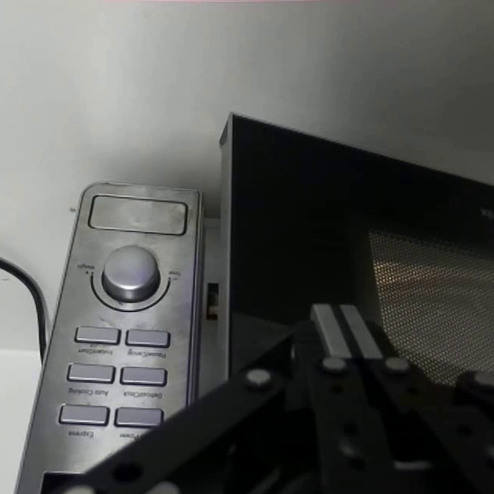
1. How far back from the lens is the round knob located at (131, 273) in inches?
11.6 inches.
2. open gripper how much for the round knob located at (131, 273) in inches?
1.3 inches.
